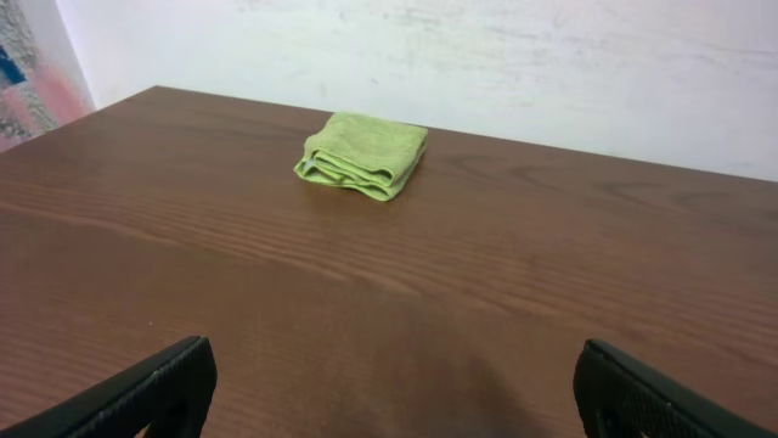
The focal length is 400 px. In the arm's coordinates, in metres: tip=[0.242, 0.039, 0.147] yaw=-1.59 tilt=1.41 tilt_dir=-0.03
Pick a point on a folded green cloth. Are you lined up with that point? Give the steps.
Folded green cloth: pixel (362, 153)
Spot straight below the gripper: below the picture
Error right in the picture ~ -0.024 m
Error up in the picture ~ 0.360 m
Picture right, in the arm's axes = (cos(yaw), sin(yaw)) = (cos(-1.59), sin(-1.59)) = (-0.019, -1.000)
Picture up, in the arm's axes = (-sin(yaw), cos(yaw)) = (1.000, -0.019)
Move = error right * picture right + error up * picture up = -0.024 * (-0.019, -1.000) + 0.360 * (1.000, -0.019) = (0.360, 0.017) m
New position = tip + move = (0.242, 0.039) + (0.360, 0.017) = (0.602, 0.056) m
Distance to move = sqrt(0.360**2 + 0.017**2) = 0.360 m
Lined up (within 0.02 m)? 0.360 >= 0.02, so no
